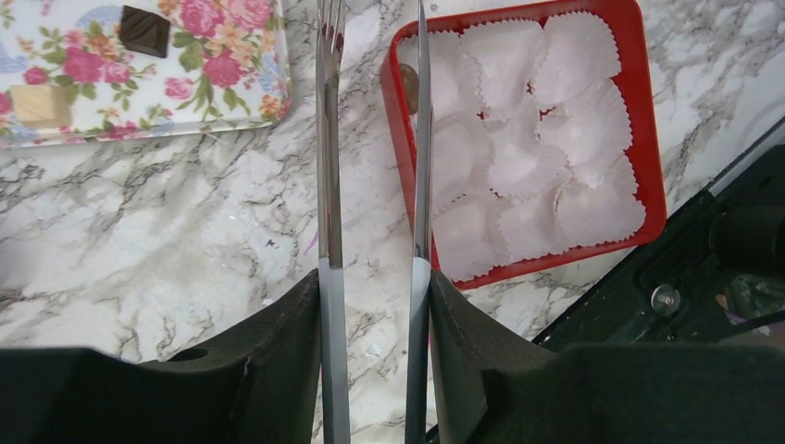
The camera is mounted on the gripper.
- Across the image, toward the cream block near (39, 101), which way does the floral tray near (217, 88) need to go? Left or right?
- left
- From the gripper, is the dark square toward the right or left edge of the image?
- left
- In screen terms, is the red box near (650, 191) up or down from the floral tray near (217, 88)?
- down
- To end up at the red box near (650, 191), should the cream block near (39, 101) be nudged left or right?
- right
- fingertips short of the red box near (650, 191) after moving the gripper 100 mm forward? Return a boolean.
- true
